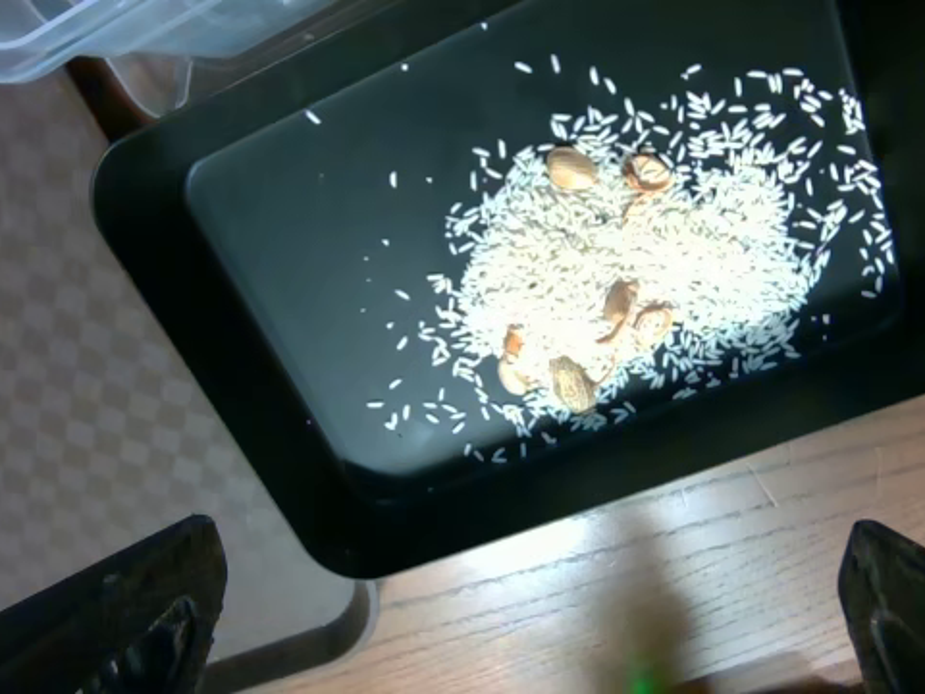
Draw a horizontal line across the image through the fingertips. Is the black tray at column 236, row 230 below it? No.
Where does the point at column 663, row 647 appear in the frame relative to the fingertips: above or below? The point at column 663, row 647 appears below the fingertips in the frame.
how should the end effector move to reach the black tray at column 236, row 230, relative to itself Should be 0.115 meters left, 0.010 meters up and 0.171 meters forward.
